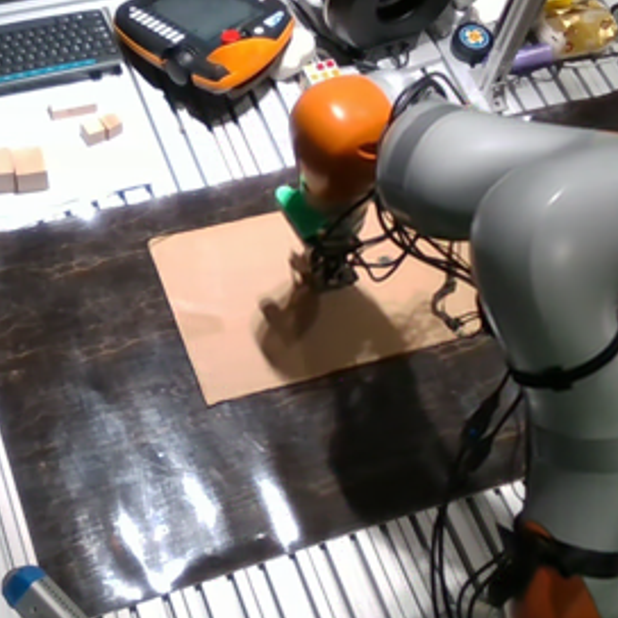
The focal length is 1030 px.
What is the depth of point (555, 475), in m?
0.942
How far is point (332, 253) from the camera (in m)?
1.419
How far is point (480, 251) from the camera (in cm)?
87.2
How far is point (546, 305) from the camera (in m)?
0.849
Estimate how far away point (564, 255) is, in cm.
83.2
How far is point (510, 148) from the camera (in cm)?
97.1
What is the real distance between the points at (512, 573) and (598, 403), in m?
0.195
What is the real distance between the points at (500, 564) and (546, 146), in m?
0.401
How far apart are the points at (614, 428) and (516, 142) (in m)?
0.284
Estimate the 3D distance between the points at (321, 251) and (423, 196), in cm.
41.6
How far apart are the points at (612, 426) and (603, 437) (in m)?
0.013
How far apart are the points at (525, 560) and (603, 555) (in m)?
0.072
